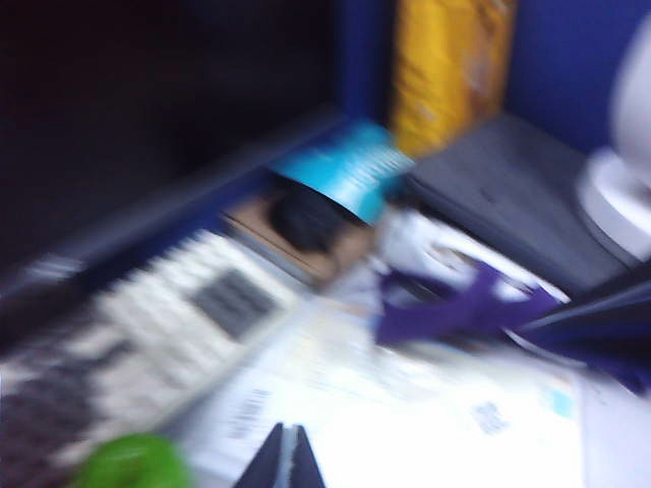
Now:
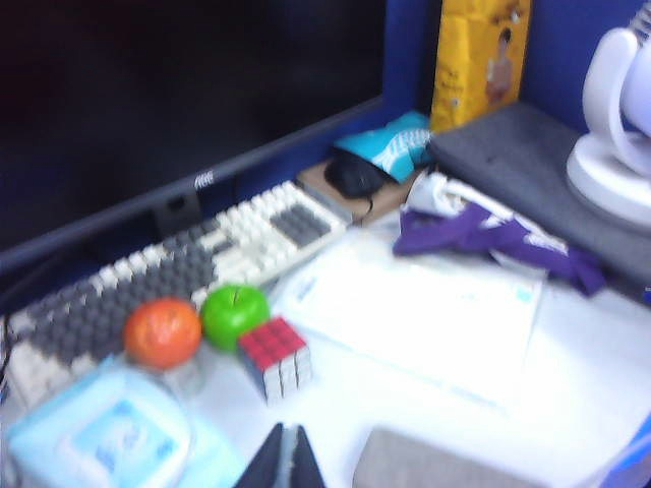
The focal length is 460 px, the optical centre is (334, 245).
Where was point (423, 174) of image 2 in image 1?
[400, 215]
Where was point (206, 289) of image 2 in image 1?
[87, 442]
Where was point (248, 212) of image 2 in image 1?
[154, 288]
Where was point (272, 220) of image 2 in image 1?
[191, 299]
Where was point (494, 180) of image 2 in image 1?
[500, 227]
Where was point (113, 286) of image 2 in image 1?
out of view
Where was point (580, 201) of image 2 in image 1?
[609, 251]
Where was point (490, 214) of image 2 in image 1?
[503, 279]
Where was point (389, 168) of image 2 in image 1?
[352, 205]
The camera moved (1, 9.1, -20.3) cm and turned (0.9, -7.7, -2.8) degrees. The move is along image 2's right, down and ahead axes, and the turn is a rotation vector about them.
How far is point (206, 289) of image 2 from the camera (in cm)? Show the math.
In image 1: (87, 442)
Lens distortion: small
With the camera's turn undone = (87, 442) rotated by (-0.9, 7.7, 2.8) degrees = (152, 428)
Disparity in y = 428 − 289 = 139 px
Pixels from centre = 428 − 245 = 183 px
Depth = (focal length × move down − pixels from centre × move ahead) / disparity = (460 × 9.1 − 183 × (-20.3)) / 139 = (4186 − (-3714.9)) / 139 = 7900.9 / 139 = 56.8 cm
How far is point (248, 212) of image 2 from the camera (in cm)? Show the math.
In image 1: (154, 288)
Lens distortion: small
With the camera's turn undone = (154, 288) rotated by (-0.9, 7.7, 2.8) degrees = (220, 286)
Disparity in y = 286 − 212 = 74 px
Pixels from centre = 286 − 245 = 41 px
Depth = (focal length × move down − pixels from centre × move ahead) / disparity = (460 × 9.1 − 41 × (-20.3)) / 74 = (4186 − (-832.3)) / 74 = 5018.3 / 74 = 67.8 cm
